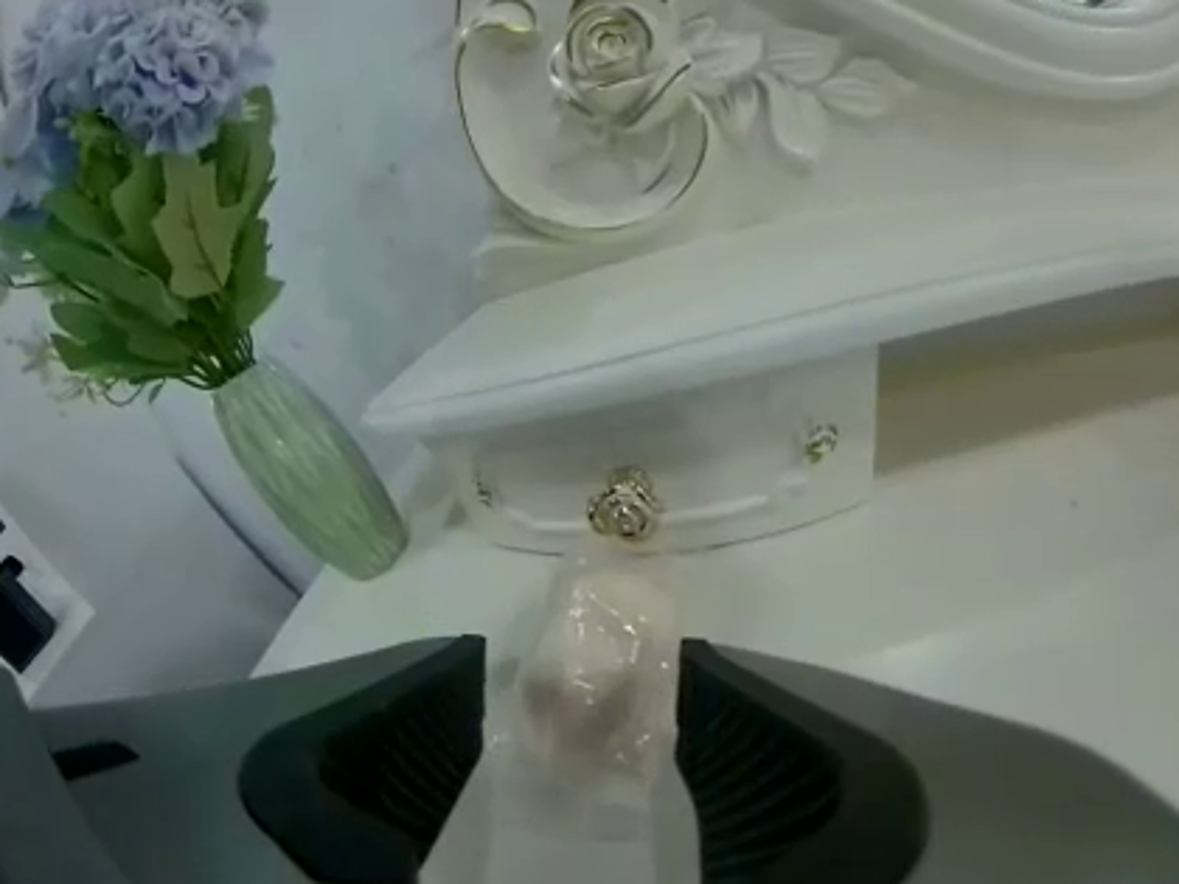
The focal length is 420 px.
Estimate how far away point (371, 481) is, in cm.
20.8
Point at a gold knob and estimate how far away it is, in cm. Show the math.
Pixel: (624, 503)
Opposite edges: (588, 505), (661, 505)
Span in pixels = 661 − 588 = 73 px
Actual span ≈ 2.3 cm
Depth = focal length × actual span ÷ span in pixels = 420 × 2.3 ÷ 73 = 13.2 cm
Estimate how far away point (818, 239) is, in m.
0.145
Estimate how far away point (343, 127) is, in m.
0.228
